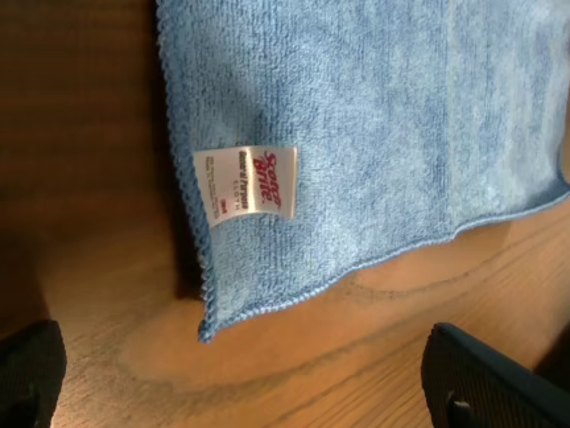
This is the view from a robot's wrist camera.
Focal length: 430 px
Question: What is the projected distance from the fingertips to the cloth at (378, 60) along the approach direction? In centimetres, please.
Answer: The cloth at (378, 60) is 9.7 cm ahead.

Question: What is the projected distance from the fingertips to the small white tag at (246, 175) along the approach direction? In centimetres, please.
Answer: The small white tag at (246, 175) is 4.6 cm ahead.

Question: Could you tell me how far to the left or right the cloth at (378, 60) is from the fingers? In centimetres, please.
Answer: 5.3 cm to the right, more or less.

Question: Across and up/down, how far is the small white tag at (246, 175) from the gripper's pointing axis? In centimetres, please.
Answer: The sideways and vertical offset from the gripper's axis to the small white tag at (246, 175) is 0.3 cm to the right and 2.1 cm up.

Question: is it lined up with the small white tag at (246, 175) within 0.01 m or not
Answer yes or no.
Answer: No

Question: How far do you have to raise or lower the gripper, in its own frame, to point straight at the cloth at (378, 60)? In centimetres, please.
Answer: The up/down move of the end effector in its own frame that lines it up with the cloth at (378, 60) is 4.5 cm up.

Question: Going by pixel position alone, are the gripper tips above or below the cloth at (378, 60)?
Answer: In the camera image, the gripper tips are below the cloth at (378, 60).

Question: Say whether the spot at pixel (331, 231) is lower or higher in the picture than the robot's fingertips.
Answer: The spot at pixel (331, 231) is higher in the picture.

